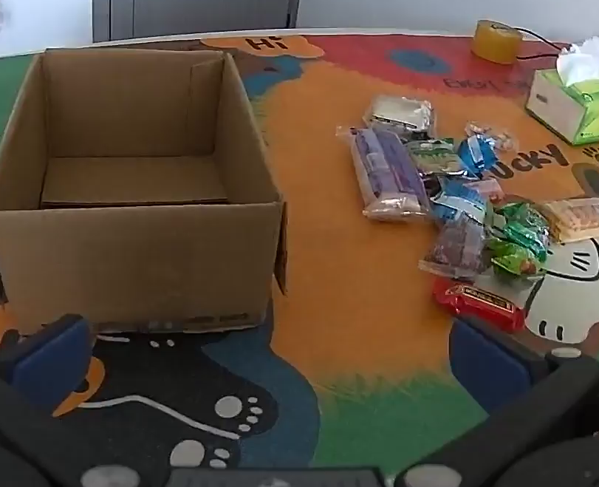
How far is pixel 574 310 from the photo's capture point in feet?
1.272

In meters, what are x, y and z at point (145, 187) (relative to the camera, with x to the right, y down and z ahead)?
(-0.119, -0.042, 0.412)

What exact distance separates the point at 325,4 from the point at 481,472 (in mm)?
2148

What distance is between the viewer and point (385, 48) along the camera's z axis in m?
0.761

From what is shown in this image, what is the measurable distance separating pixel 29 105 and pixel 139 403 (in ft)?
0.692

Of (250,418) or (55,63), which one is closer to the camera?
(250,418)

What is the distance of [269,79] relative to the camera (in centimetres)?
61.8

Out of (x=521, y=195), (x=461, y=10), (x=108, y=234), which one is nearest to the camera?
(x=108, y=234)

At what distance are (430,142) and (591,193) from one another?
7.58 inches

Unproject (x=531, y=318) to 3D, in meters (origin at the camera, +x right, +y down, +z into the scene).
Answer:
(0.170, 0.058, 0.376)

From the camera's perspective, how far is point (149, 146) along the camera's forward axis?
17.33 inches

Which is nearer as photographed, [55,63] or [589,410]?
[589,410]

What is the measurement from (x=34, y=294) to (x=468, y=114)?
0.532m

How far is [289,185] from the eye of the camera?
459 mm

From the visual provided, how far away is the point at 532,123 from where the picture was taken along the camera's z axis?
0.643 metres

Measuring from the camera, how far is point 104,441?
0.261 m

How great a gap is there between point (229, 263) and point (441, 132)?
0.375 m

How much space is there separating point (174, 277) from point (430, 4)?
4.751 feet

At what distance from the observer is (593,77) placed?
614mm

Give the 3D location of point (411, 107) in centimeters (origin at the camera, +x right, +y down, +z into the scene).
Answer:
(11.7, -13.9, 55.2)

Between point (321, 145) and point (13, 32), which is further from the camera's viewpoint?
point (13, 32)

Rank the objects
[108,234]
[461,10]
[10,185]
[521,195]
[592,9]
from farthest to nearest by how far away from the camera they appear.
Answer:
[461,10] → [592,9] → [521,195] → [10,185] → [108,234]

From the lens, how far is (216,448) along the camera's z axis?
270 millimetres
